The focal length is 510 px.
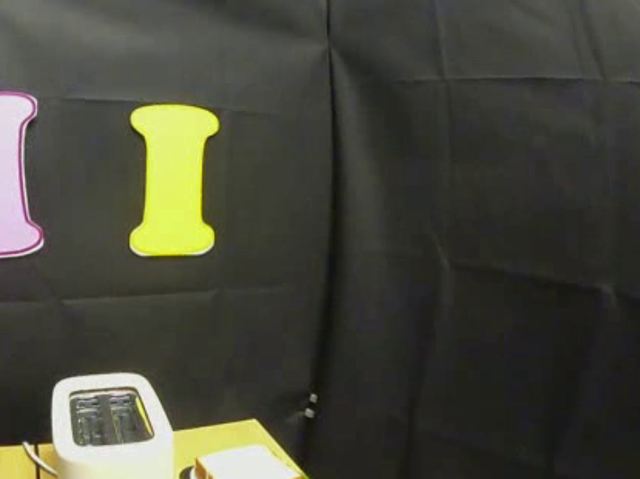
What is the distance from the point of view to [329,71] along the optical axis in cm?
118.1

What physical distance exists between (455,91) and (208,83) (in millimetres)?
509

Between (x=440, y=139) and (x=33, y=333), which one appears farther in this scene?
(x=440, y=139)

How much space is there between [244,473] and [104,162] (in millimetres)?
660

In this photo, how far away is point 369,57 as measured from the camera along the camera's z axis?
1.09 m

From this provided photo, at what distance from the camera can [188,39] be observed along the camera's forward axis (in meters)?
0.96

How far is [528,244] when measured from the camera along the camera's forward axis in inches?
33.68

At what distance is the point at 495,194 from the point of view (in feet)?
2.96

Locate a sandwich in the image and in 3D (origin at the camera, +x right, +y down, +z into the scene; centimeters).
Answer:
(245, 475), at (-7.4, 33.7, 56.3)

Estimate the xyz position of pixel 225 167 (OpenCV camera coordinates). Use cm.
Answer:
(-18.8, -17.0, 100.4)

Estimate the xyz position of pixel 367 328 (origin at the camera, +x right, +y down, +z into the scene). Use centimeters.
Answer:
(11.3, 21.7, 108.7)

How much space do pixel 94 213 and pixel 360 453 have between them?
0.84 m

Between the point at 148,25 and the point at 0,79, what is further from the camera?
the point at 148,25

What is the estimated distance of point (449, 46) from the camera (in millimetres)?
955

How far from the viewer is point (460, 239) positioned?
950 mm

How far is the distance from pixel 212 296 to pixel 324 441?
51.4 centimetres

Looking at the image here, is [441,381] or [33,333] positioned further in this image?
[441,381]

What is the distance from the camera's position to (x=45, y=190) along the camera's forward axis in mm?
777
